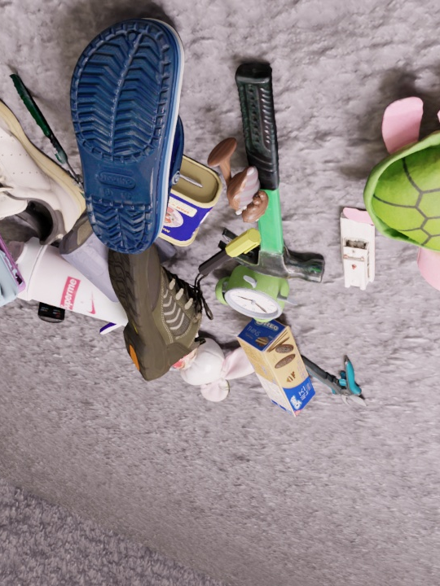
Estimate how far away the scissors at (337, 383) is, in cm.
116.4
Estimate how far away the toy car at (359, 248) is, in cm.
85.9
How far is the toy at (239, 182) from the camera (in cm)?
78.4
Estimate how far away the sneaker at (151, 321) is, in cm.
97.7
